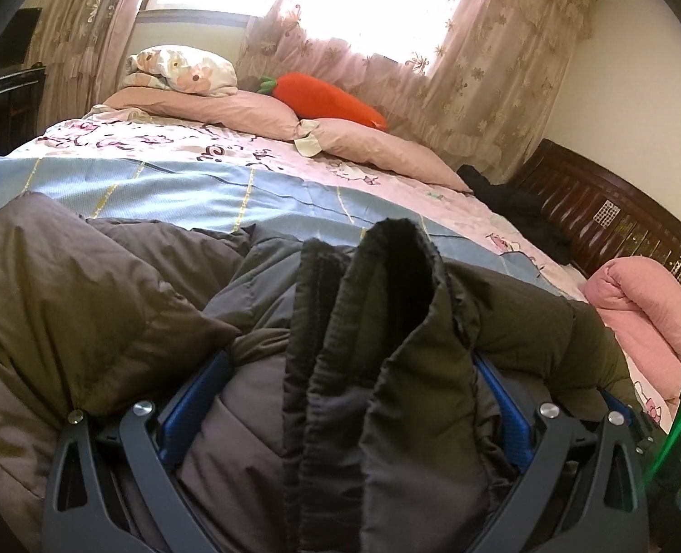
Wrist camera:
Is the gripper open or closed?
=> The gripper is open.
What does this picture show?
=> It shows a dark puffy garment in front of a gripper on a bed, with pillows, a carrot-shaped cushion and curtains behind it.
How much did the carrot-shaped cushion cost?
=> The photo can't show what it cost.
Compare the depth of the surface at (x=188, y=116) and the point @ (x=390, y=278). Which is farther? Format: JSON
=> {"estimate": "surface at (x=188, y=116)"}
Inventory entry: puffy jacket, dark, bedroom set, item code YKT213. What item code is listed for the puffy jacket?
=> The listed item code is YKT213.
